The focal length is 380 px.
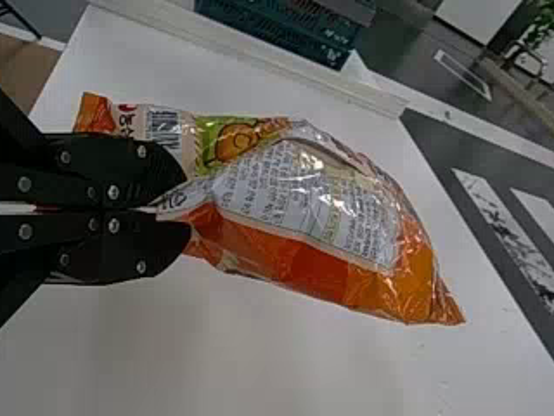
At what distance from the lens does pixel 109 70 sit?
48.6 centimetres

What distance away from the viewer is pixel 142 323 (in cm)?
27.9

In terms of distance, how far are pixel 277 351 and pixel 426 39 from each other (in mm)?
7566

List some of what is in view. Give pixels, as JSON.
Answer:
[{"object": "snack bag", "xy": [314, 217]}]

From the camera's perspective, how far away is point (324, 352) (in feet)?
1.05

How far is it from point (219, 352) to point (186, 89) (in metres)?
0.37

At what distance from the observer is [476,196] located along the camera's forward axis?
2.66 metres

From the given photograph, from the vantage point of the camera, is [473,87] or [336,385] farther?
[473,87]

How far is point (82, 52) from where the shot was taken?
487mm

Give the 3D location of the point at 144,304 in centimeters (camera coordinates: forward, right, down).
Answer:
(28.9, -9.9, 7.2)

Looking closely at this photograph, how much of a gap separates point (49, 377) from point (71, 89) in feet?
1.04

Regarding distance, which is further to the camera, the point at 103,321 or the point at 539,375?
the point at 539,375

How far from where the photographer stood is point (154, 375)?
0.26m

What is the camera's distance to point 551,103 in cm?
709.6

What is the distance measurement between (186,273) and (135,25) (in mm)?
459

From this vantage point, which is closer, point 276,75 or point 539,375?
point 539,375

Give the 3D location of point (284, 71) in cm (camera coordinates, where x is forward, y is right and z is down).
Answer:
(68.5, 1.5, -24.8)

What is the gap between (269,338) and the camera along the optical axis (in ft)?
1.01
